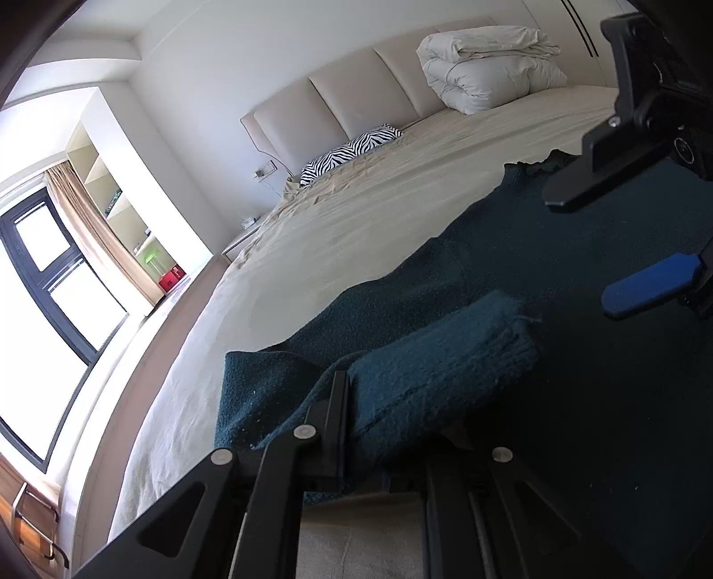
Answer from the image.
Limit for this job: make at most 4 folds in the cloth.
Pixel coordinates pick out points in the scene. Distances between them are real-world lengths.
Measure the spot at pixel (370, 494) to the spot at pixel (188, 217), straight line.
roughly 190 cm
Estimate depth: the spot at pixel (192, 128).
roughly 137 cm
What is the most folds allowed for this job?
4 folds
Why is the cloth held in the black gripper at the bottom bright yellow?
The cloth in the gripper isn't yellow; it is dark teal.
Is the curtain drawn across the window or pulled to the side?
pulled to the side
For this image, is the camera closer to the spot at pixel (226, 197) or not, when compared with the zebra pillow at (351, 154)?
no
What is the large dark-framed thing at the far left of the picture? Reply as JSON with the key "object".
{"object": "window"}
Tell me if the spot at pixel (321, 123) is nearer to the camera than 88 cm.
no
